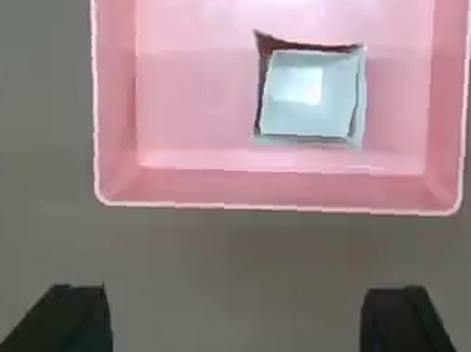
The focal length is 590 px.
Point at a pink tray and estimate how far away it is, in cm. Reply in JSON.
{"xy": [122, 69], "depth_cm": 56.4}
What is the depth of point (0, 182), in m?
0.63
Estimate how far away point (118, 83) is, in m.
0.56
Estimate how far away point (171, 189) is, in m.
0.55
